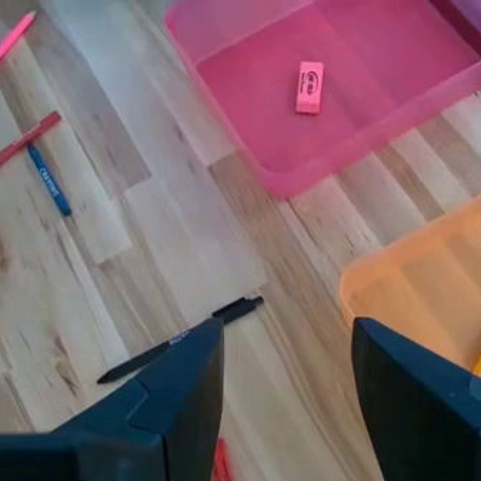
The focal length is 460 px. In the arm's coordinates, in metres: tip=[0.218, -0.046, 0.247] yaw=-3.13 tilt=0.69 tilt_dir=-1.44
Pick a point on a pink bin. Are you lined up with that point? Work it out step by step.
Pink bin: pixel (410, 52)
Where the gripper would land, going straight down: (298, 389)
Error right in the image ~ 0.116 m
Error up in the image ~ 0.305 m
Image right, in the arm's axes = (cos(yaw), sin(yaw)) = (cos(-3.13), sin(-3.13)) = (-1.000, -0.012)
Image up, in the arm's axes = (-sin(yaw), cos(yaw)) = (0.012, -1.000)
Move = error right * image right + error up * image up = 0.116 * (-1.000, -0.012) + 0.305 * (0.012, -1.000) = (-0.112, -0.306) m
Goal = tip + move = (0.218, -0.046) + (-0.112, -0.306) = (0.106, -0.352) m
Length of the move = sqrt((-0.112)**2 + (-0.306)**2) = 0.326 m
Lined up (within 0.02 m)? 0.326 >= 0.02, so no
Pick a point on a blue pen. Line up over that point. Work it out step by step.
Blue pen: pixel (49, 180)
Where the gripper would land, going straight down: (298, 389)
Error right in the image ~ -0.218 m
Error up in the image ~ 0.182 m
Image right, in the arm's axes = (cos(yaw), sin(yaw)) = (cos(-3.13), sin(-3.13)) = (-1.000, -0.012)
Image up, in the arm's axes = (-sin(yaw), cos(yaw)) = (0.012, -1.000)
Move = error right * image right + error up * image up = -0.218 * (-1.000, -0.012) + 0.182 * (0.012, -1.000) = (0.220, -0.179) m
Goal = tip + move = (0.218, -0.046) + (0.220, -0.179) = (0.438, -0.225) m
Length of the move = sqrt(0.220**2 + (-0.179)**2) = 0.284 m
Already lined up (within 0.02 m)? 0.284 >= 0.02, so no
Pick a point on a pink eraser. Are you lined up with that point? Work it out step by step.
Pink eraser: pixel (313, 69)
Where the gripper would land, going straight down: (298, 389)
Error right in the image ~ 0.023 m
Error up in the image ~ 0.285 m
Image right, in the arm's axes = (cos(yaw), sin(yaw)) = (cos(-3.13), sin(-3.13)) = (-1.000, -0.012)
Image up, in the arm's axes = (-sin(yaw), cos(yaw)) = (0.012, -1.000)
Move = error right * image right + error up * image up = 0.023 * (-1.000, -0.012) + 0.285 * (0.012, -1.000) = (-0.020, -0.285) m
Goal = tip + move = (0.218, -0.046) + (-0.020, -0.285) = (0.198, -0.331) m
Length of the move = sqrt((-0.020)**2 + (-0.285)**2) = 0.286 m
Lined up (within 0.02 m)? 0.286 >= 0.02, so no
